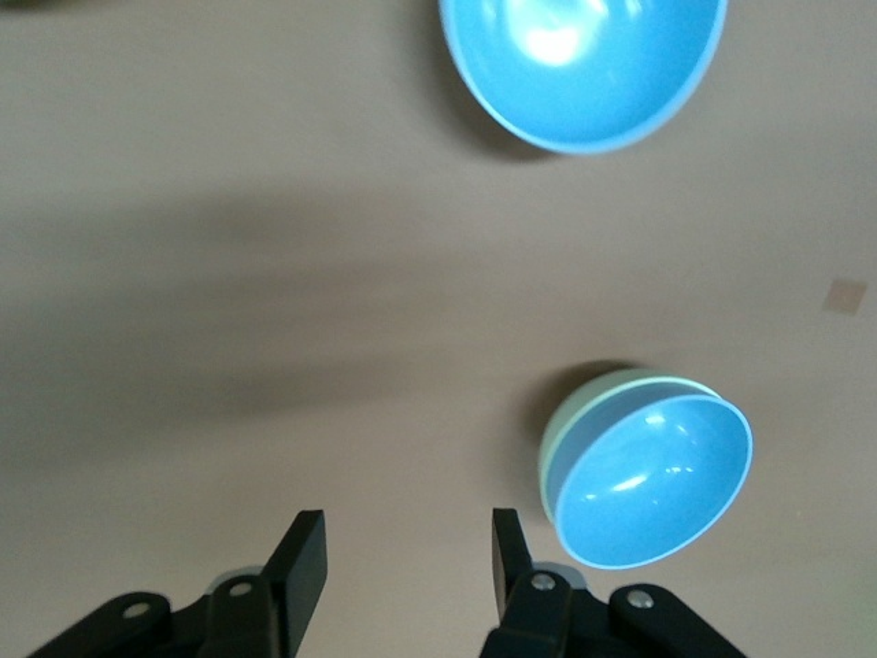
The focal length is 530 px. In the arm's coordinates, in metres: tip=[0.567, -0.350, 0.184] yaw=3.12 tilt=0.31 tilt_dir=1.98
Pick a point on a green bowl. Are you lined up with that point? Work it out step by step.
Green bowl: at (570, 421)
Where the gripper would land: (386, 327)
Error right in the picture ≈ 0.107 m
Error up in the picture ≈ -0.050 m
Picture right, in the arm's axes = (cos(yaw), sin(yaw)) = (cos(3.12), sin(3.12)) = (-1.000, 0.022)
Picture up, in the arm's axes = (-sin(yaw), cos(yaw)) = (-0.022, -1.000)
Move = error right × picture right + error up × picture up = 0.107 × (-1.000, 0.022) + (-0.050) × (-0.022, -1.000) = (-0.106, 0.052) m
New position = tip + move = (0.567, -0.350) + (-0.106, 0.052) = (0.461, -0.298) m
Length of the move = √((-0.106)² + 0.052²) = 0.118 m
Lined up (within 0.02 m)? 0.118 ≥ 0.02, so no
